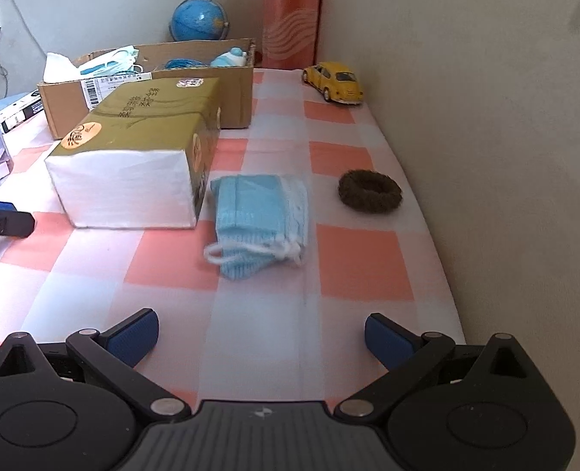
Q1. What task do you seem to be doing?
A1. Picking up tabletop items

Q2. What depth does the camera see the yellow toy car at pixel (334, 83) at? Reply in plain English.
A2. The yellow toy car at pixel (334, 83) is at a depth of 36.0cm.

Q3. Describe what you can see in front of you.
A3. Your open gripper is over a pink and white striped surface holding a small light blue bundle, a dark brown ring, a white box with a gold top and a yellow toy car, with a filled cardboard box and a blue globe further back.

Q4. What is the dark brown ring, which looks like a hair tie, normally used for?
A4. A hair tie is used to hold hair back.

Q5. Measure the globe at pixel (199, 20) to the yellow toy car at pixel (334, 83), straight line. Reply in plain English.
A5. The distance of the globe at pixel (199, 20) from the yellow toy car at pixel (334, 83) is about 80.9cm.

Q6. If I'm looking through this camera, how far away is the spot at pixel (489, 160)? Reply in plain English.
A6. The spot at pixel (489, 160) lies at roughly 15.7cm from the camera.

